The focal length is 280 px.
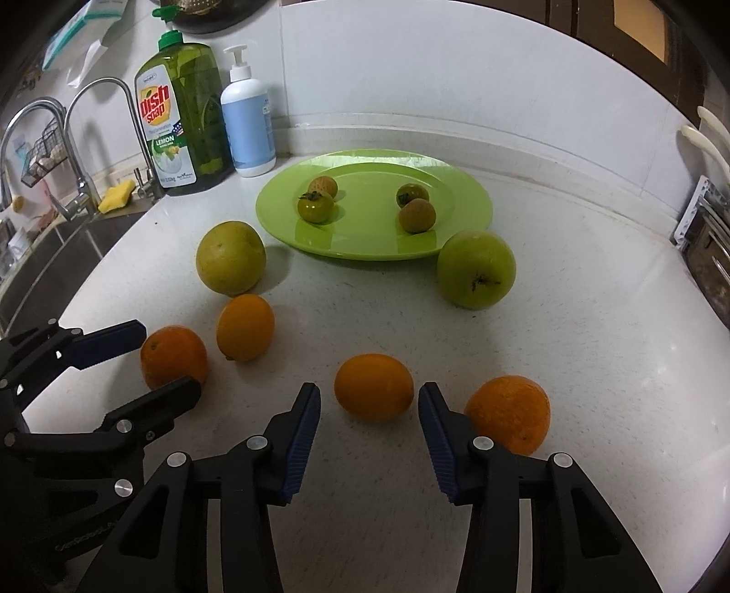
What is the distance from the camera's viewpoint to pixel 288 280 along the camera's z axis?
0.192 m

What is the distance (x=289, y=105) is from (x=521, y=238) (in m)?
0.355

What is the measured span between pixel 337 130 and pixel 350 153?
6.2 cm

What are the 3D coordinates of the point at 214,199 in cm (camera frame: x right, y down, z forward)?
(-19.0, -14.1, 28.8)

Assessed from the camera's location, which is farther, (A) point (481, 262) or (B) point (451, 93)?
(B) point (451, 93)

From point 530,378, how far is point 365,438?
10.1 centimetres

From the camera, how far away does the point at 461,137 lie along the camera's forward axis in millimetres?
305

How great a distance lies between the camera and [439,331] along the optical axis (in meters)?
0.165

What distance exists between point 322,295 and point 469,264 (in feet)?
0.310

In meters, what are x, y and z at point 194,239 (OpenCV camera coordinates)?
(-0.173, -0.074, 0.233)

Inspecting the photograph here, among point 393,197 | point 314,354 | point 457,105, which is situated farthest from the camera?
point 457,105

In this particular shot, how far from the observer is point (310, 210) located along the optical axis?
0.688 ft

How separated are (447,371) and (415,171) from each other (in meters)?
0.240

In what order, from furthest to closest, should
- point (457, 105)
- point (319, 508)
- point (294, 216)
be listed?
point (457, 105)
point (294, 216)
point (319, 508)

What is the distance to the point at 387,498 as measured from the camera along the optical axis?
0.107 meters

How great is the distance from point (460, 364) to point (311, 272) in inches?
4.68

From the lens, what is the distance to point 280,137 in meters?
0.340

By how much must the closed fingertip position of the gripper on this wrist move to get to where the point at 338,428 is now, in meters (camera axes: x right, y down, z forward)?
(-0.016, 0.019, 0.000)

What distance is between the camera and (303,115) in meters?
0.323

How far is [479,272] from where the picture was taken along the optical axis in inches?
5.83

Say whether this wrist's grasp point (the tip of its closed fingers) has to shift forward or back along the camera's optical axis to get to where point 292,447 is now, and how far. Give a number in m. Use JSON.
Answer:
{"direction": "back", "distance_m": 0.052}

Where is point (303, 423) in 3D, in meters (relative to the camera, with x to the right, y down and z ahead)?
(-0.023, 0.038, 0.090)

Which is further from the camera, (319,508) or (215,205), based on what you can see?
(215,205)

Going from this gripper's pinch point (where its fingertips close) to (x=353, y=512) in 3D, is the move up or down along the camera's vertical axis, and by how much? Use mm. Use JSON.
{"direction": "down", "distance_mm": 52}

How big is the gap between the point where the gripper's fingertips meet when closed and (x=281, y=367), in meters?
0.054

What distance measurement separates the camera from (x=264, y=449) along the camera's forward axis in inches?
2.83

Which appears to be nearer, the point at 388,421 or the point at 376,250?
the point at 388,421
